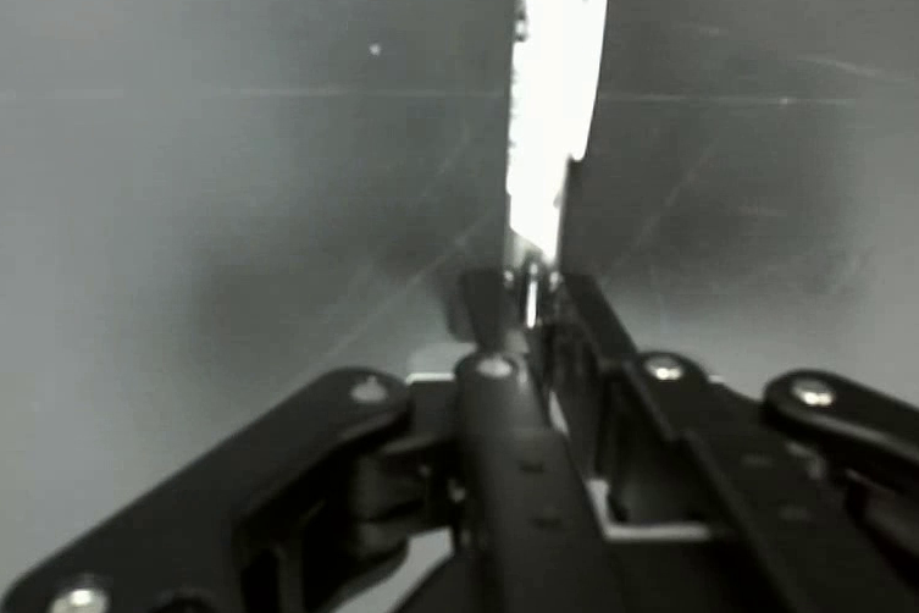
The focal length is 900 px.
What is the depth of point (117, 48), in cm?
17.2
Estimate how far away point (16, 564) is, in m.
0.196
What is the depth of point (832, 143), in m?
0.170
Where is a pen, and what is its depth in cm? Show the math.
Pixel: (549, 43)
Opposite edges: (513, 59), (599, 67)
Apparent span = √((599 - 513)² + (67 - 59)²) = 86 px
Actual span ≈ 1.5 cm
Distance = focal length × actual span / apparent span = 900 × 1.5 / 86 = 15.7 cm
